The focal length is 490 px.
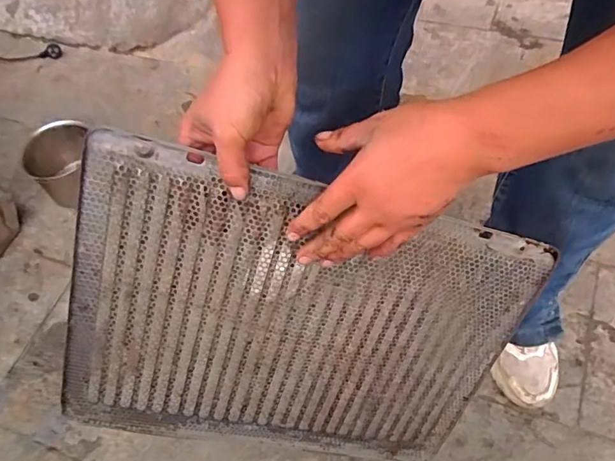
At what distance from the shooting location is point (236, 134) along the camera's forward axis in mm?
347

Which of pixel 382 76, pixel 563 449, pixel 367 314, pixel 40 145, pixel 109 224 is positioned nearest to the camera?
pixel 109 224

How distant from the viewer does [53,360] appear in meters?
0.826

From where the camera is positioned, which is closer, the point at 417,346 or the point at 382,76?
the point at 417,346

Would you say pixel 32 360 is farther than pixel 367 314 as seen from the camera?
Yes

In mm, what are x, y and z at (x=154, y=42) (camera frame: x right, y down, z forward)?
(-390, -471, 1321)

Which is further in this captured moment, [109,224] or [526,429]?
[526,429]

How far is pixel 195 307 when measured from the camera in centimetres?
42.5

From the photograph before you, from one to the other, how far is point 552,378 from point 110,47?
49.33 inches

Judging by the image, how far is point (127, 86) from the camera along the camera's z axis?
125.6cm

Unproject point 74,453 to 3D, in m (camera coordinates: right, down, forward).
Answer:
(-0.378, 0.362, 0.764)

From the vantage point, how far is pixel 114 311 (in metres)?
0.420

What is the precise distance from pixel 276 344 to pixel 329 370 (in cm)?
6.3

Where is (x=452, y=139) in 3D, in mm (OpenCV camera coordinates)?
(91, -55, 315)

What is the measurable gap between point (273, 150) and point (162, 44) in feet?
3.468

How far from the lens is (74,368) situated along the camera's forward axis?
0.444m

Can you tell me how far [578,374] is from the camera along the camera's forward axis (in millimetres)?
743

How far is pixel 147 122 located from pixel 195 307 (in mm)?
858

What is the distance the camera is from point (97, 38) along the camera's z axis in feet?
4.380

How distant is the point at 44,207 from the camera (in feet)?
3.529

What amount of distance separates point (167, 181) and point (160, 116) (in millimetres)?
869

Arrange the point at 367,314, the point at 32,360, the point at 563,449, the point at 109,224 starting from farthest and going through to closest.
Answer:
the point at 32,360 → the point at 563,449 → the point at 367,314 → the point at 109,224

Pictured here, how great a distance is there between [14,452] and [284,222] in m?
0.725
